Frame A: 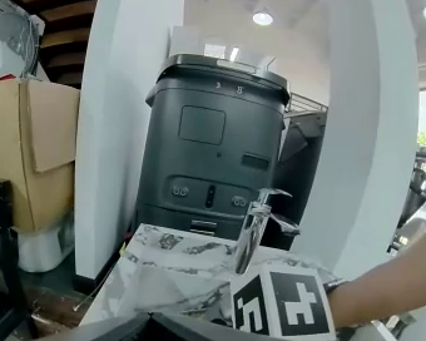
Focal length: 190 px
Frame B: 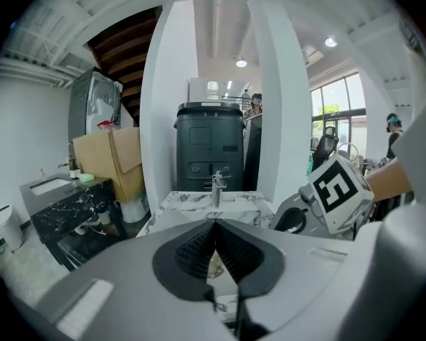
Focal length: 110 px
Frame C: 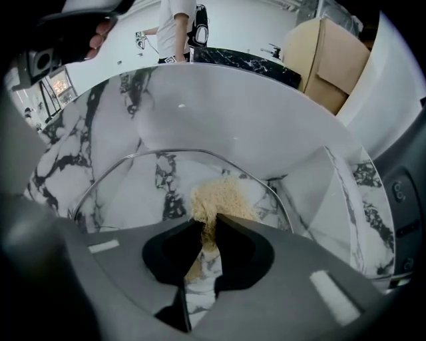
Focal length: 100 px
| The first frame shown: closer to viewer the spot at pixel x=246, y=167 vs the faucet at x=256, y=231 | the faucet at x=256, y=231 |
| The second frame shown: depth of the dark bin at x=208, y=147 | 788 millimetres |
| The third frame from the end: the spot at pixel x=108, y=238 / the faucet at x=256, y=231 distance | 693 millimetres |
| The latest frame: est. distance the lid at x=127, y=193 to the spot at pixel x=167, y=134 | 134 millimetres |
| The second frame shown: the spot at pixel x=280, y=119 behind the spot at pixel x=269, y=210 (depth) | 78 millimetres |
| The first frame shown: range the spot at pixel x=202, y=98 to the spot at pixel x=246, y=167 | 300 millimetres |
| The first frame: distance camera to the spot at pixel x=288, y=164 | 1075 millimetres |
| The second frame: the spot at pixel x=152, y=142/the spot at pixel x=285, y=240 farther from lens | the spot at pixel x=152, y=142 |
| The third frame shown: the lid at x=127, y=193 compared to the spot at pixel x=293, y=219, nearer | the spot at pixel x=293, y=219 |
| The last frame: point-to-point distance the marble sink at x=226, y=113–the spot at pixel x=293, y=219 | 188 millimetres |
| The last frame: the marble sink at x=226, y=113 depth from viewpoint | 110 millimetres |
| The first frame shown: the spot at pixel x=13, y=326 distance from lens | 260 millimetres |
